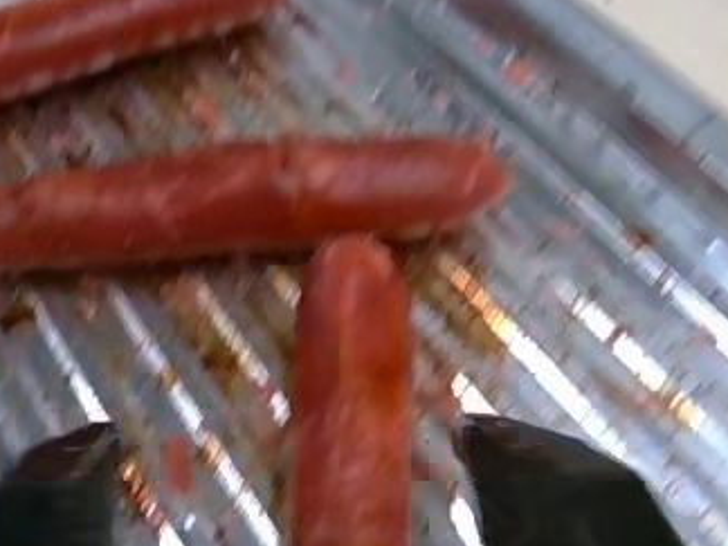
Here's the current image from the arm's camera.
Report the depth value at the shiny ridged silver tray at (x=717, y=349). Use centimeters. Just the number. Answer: 14.8
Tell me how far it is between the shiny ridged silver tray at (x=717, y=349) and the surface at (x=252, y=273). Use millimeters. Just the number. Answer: 78
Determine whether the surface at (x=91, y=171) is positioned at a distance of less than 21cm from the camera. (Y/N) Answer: Y
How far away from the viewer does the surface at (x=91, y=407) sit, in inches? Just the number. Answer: 5.7
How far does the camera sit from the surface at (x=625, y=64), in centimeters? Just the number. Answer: 18.4
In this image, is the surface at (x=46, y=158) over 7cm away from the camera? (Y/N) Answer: Y
